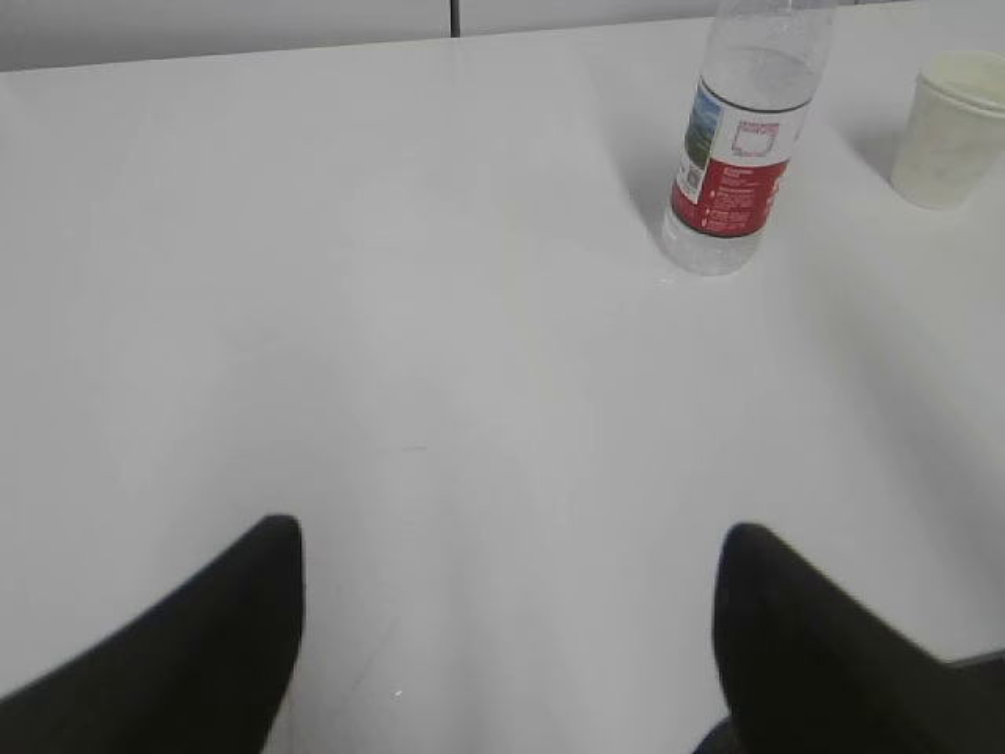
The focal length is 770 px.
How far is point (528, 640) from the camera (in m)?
0.337
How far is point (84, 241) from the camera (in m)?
0.512
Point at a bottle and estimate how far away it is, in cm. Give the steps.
Location: (740, 150)
Opposite edges: (689, 116), (795, 144)
Apparent span = √((795 − 689)² + (144 − 116)²) = 110 px
Real span ≈ 6.2 cm
Depth = focal length × real span ÷ apparent span = 770 × 6.2 ÷ 110 = 43.4 cm
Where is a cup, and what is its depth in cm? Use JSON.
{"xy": [950, 129], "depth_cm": 48.9}
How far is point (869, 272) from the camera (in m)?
0.498
